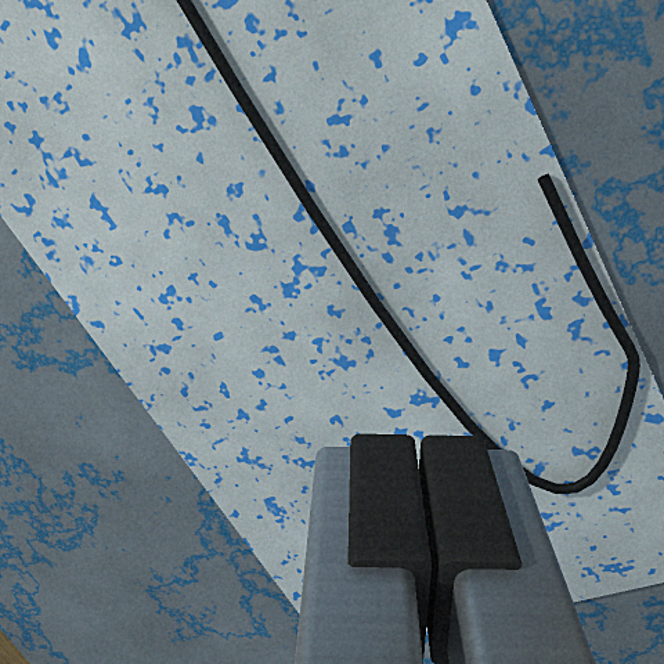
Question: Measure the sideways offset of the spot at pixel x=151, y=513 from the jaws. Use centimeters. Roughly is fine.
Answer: Should be 11 cm left.

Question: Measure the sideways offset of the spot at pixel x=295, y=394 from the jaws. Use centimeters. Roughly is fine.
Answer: Should be 4 cm left.

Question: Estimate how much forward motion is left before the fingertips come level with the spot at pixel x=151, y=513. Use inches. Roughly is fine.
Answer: About 8 in along the axis.

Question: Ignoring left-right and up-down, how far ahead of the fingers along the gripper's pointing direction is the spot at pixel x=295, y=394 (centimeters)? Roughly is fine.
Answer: 17 cm or so.

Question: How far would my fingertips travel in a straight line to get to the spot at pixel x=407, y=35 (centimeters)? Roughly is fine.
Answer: 16 cm from the fingertips.

